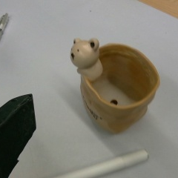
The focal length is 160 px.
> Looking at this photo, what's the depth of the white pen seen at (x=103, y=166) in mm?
about 179 mm
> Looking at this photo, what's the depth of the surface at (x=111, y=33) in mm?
about 295 mm
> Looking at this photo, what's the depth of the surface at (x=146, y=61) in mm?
about 157 mm
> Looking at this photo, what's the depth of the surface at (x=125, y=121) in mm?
about 161 mm
